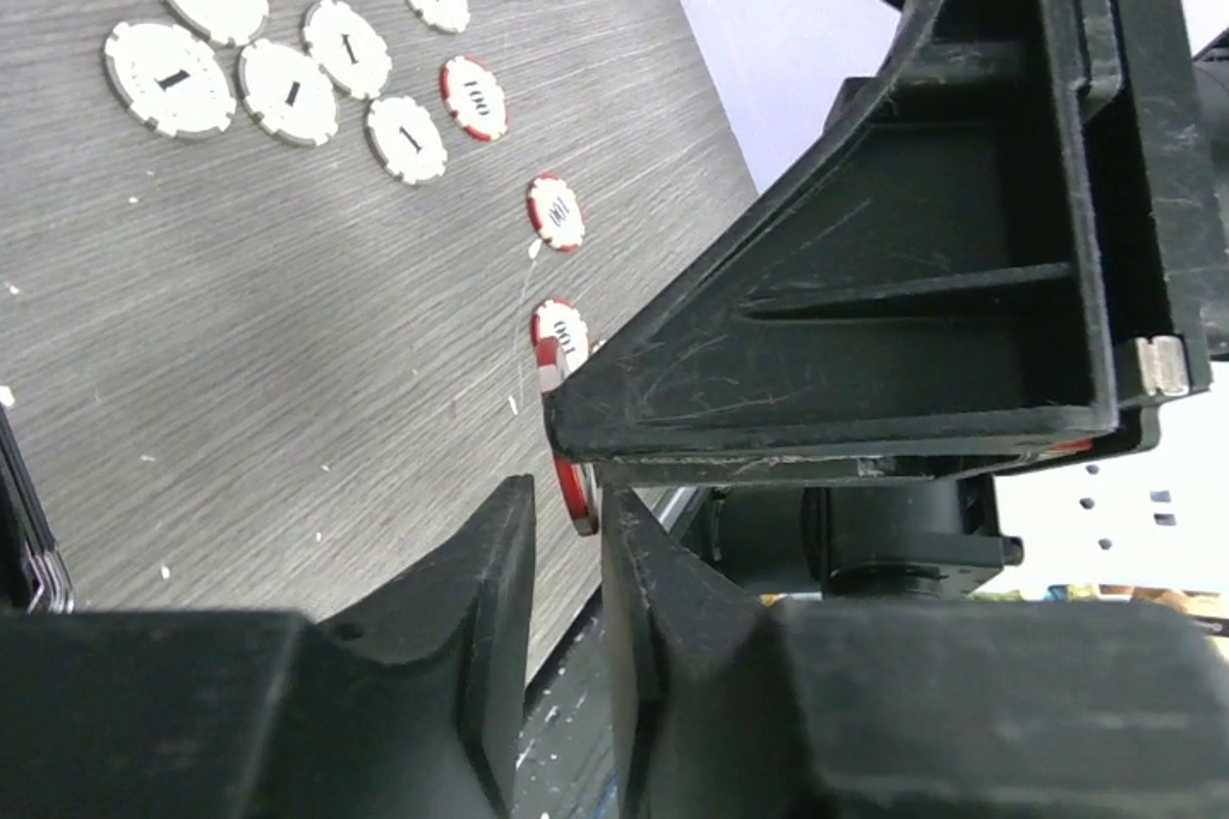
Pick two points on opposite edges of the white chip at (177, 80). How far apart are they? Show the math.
Real size ≈ 3.7 cm
Edges: (110, 80), (228, 80)
Size in the image = 228 - 110 = 118 px
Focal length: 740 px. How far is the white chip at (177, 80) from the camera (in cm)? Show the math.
Depth = focal length * real size / size in the image = 740 * 3.7 / 118 = 23.2 cm
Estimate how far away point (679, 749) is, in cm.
5.4
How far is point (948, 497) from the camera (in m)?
0.33
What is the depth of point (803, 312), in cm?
11.9
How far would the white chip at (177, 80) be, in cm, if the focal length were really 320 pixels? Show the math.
Depth = focal length * real size / size in the image = 320 * 3.7 / 118 = 10.0 cm
